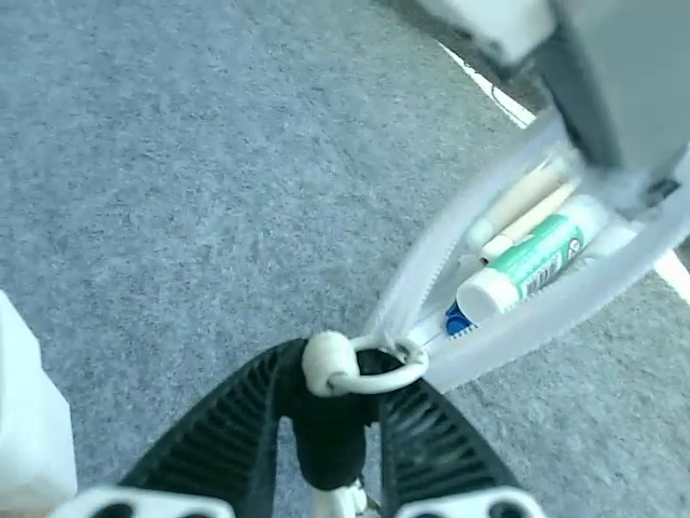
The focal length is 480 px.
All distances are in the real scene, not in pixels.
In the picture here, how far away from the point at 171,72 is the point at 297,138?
0.414ft

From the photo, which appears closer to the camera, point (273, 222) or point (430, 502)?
point (430, 502)

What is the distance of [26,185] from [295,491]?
9.72 inches

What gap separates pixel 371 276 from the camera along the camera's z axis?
30.2 cm

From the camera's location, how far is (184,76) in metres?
0.405

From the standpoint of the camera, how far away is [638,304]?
33.0 cm

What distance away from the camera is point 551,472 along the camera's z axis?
9.55 inches

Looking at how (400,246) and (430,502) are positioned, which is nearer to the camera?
(430,502)

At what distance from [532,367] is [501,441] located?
0.052 meters

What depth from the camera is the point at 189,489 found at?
0.252ft

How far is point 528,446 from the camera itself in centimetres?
24.9

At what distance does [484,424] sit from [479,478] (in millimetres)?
183

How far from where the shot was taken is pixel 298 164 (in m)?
0.360

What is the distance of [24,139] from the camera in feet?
1.069

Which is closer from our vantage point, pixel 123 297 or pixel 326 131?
pixel 123 297

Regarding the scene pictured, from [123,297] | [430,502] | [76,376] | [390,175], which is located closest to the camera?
[430,502]

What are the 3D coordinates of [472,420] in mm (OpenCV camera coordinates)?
(59, 83, 252)

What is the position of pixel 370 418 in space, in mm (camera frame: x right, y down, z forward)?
(3, 37, 113)

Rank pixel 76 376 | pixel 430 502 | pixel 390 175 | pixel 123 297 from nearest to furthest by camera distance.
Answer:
pixel 430 502
pixel 76 376
pixel 123 297
pixel 390 175

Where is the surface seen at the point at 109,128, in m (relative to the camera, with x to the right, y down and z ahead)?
(-0.178, -0.093, 0.348)

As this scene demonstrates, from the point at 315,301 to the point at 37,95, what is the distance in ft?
0.872

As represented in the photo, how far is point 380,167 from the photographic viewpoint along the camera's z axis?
376mm

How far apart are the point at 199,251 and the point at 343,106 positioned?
198mm
